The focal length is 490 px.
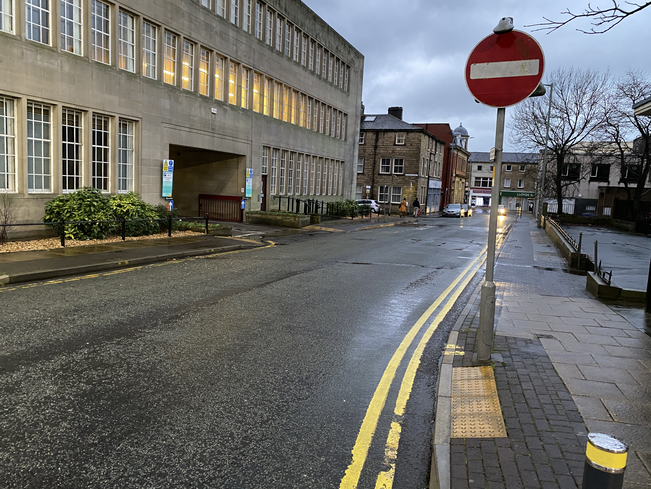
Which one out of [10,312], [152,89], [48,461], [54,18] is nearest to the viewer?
[48,461]

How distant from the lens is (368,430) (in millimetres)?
4254

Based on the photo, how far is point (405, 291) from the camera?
1008 centimetres

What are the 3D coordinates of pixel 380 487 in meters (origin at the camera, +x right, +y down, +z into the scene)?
(0.38, 1.70, 3.46)

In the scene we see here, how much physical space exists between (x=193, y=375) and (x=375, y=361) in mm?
2115

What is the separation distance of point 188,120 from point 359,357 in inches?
705

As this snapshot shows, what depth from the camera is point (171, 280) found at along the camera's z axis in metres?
10.2

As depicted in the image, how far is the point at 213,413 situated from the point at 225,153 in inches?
883

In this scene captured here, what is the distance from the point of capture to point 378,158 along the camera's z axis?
188 ft

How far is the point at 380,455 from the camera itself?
12.8ft

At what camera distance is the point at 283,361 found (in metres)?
5.77

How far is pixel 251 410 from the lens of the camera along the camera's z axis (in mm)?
4480

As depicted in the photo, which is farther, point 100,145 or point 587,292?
point 100,145

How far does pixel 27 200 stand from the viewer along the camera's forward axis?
14.9 meters

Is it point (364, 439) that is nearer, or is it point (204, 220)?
point (364, 439)

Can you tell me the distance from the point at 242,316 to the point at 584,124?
147 feet

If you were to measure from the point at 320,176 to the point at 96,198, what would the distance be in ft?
71.5

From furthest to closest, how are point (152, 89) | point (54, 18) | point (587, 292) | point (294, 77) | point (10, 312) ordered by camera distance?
point (294, 77)
point (152, 89)
point (54, 18)
point (587, 292)
point (10, 312)

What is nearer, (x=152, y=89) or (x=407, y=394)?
(x=407, y=394)

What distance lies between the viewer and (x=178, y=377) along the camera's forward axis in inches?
203

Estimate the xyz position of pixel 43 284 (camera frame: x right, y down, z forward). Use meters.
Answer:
(-5.35, 0.76, 9.37)

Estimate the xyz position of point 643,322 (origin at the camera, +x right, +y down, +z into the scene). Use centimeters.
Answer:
(506, 124, 787)

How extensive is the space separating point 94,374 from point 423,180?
56131 mm
